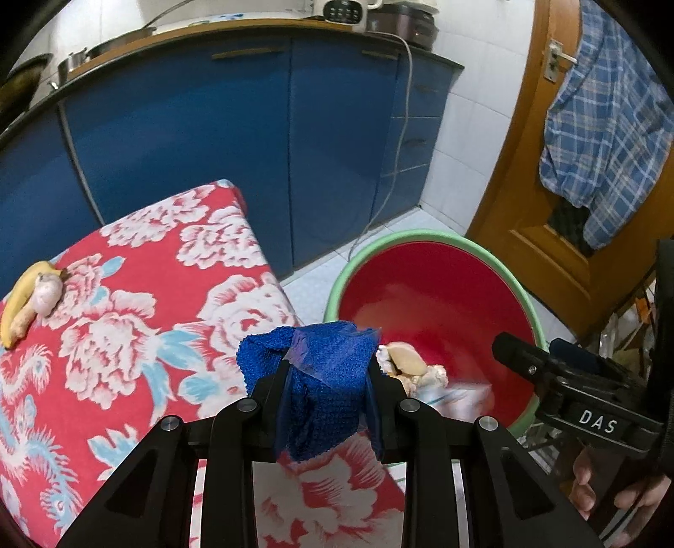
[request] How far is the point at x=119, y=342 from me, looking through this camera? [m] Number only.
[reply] 0.167
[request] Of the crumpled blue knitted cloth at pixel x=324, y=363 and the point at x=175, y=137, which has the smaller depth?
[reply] crumpled blue knitted cloth at pixel x=324, y=363
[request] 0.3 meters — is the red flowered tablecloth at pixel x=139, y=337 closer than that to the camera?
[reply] yes
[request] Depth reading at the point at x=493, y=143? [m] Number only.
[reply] 0.794
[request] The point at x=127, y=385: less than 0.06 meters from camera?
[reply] no
